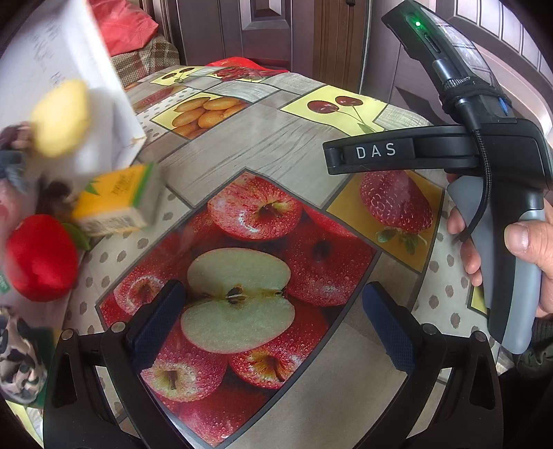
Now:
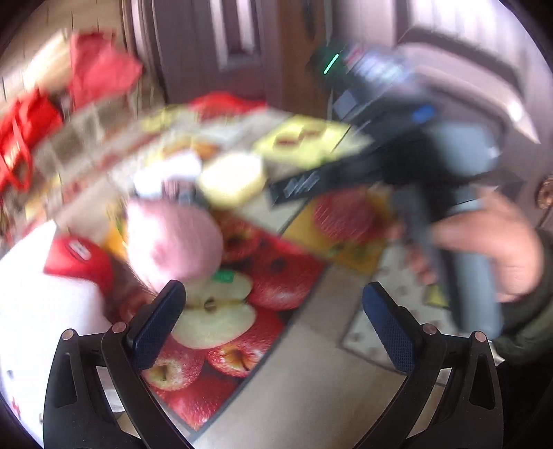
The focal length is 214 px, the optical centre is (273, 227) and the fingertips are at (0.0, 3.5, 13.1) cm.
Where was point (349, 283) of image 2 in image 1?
[400, 278]
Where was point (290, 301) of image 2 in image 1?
[336, 295]
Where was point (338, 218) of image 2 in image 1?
[387, 200]
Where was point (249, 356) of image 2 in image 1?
[284, 364]
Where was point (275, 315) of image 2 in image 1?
[318, 313]
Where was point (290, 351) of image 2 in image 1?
[333, 357]
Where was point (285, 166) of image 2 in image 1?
[320, 132]
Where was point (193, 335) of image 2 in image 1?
[213, 335]
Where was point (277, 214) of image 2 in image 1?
[318, 186]
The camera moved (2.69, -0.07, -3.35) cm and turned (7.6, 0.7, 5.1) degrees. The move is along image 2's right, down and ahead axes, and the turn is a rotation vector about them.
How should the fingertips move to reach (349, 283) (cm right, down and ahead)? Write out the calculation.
Same point in image 1: (400, 278)
Lens distortion: too large to triangulate
Depth ≈ 14.7 cm
Right of the camera ≈ 5.6 cm
Down from the camera ≈ 4.2 cm
From the fingertips = (right, down, depth) − fingertips = (5.6, 4.2, 14.7) − (0.0, 3.5, 13.1) = (5.6, 0.7, 1.6) cm
Between the fingers? no
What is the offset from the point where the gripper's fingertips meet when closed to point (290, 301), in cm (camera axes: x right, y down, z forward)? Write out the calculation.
Same point in image 1: (336, 295)
Lens distortion: small
Corrected for the turn = (336, 295) rotated by (-7.6, -0.7, -5.1) degrees = (344, 321)
Parallax in x = 344 − 290 = 54 px
Pixels from centre = 344 − 273 = 71 px
Depth = (focal length × move right − pixels from centre × move ahead) ÷ parallax = (214 × 2.69 − 71 × (-3.35)) ÷ 54 = (575.66 − (-237.85)) ÷ 54 = 813.51 ÷ 54 = 15.1 cm
Right of the camera ≈ 1.3 cm
Down from the camera ≈ 5.5 cm
From the fingertips = (right, down, depth) − fingertips = (1.3, 5.5, 15.1) − (0.0, 3.5, 13.1) = (1.3, 2.0, 2.0) cm
Between the fingers? no
